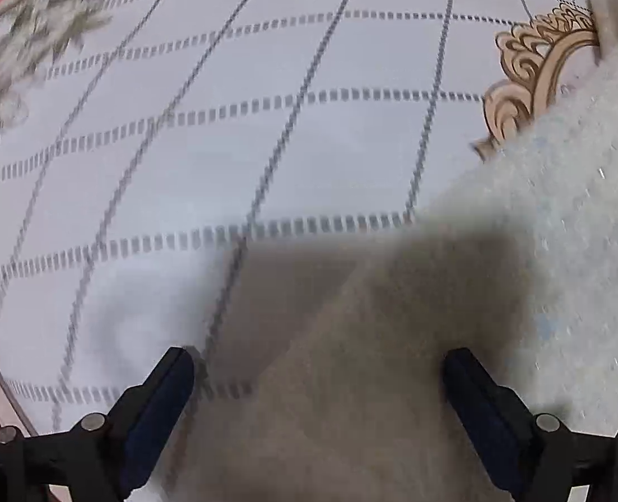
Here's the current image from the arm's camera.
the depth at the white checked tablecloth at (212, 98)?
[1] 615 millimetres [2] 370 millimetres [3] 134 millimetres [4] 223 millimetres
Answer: [3]
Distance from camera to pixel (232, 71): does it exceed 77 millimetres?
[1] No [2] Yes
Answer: [2]
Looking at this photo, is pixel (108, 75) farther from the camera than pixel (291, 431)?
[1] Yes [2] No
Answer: [1]
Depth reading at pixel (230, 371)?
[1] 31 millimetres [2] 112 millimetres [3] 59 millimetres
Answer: [2]
